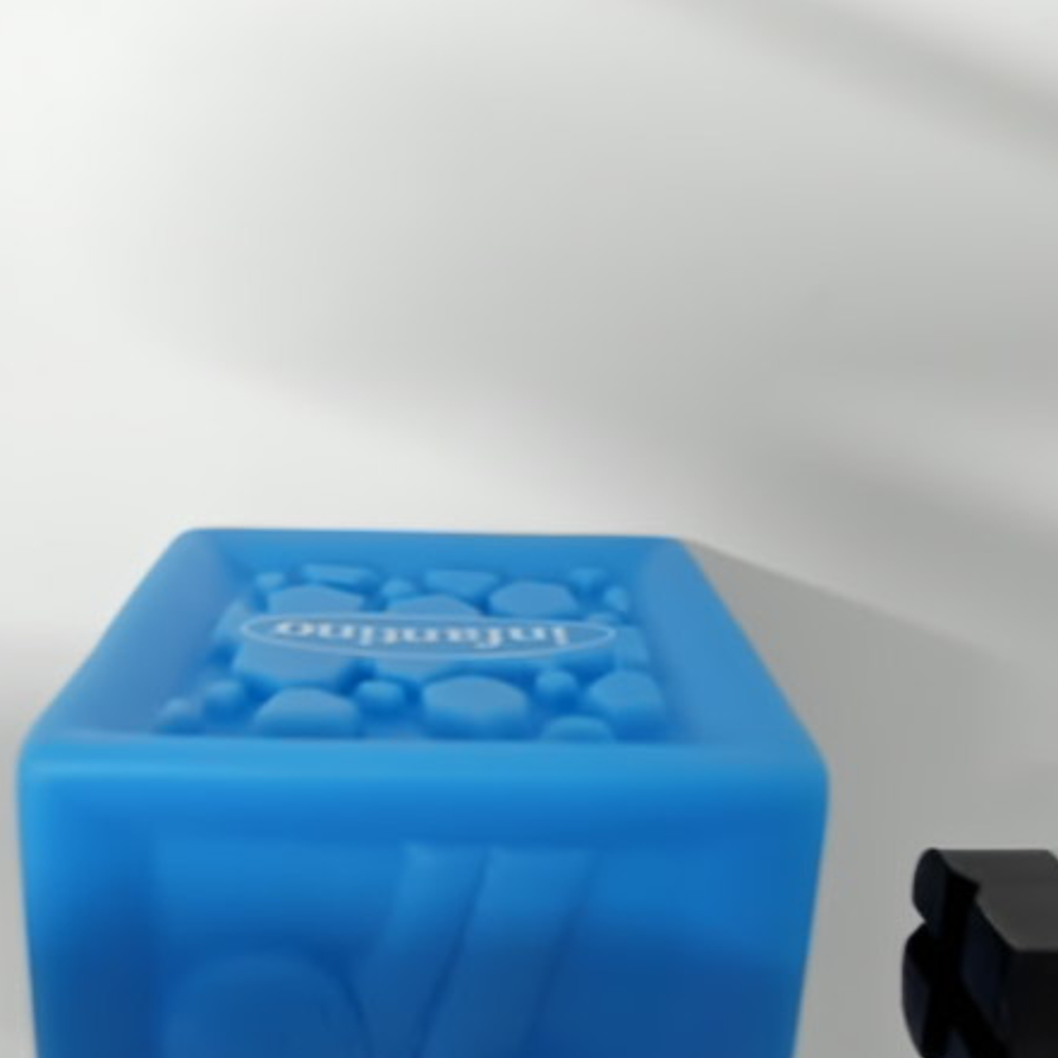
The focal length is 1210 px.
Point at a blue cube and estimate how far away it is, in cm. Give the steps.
Location: (422, 829)
Opposite edges: (22, 829), (822, 829)
Size in the image = 822 - 22 = 800 px
Real size: about 5.2 cm
Depth = focal length * real size / size in the image = 1210 * 5.2 / 800 = 7.9 cm
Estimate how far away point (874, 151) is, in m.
0.115
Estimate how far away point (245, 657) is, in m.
0.095
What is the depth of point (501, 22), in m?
0.112
